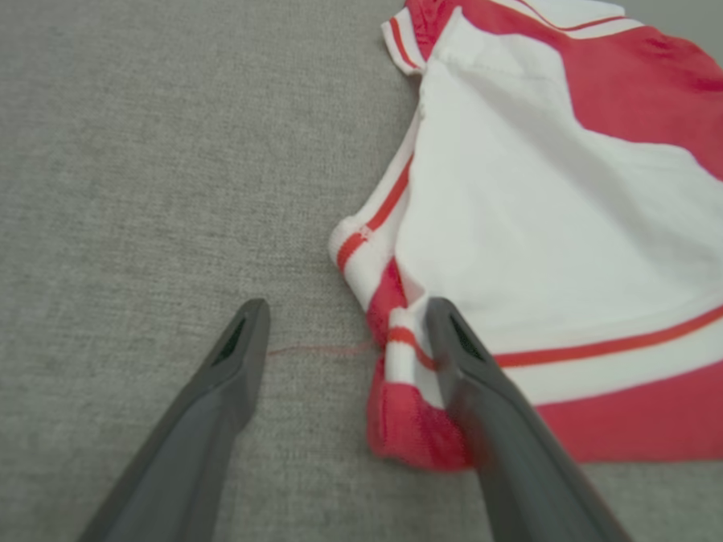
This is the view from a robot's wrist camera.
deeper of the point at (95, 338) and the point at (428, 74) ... The point at (428, 74)
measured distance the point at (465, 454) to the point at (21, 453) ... 3.6 inches
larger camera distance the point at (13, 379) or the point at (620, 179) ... The point at (620, 179)
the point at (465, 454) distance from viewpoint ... 3.3 inches
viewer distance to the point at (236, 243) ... 4.3 inches
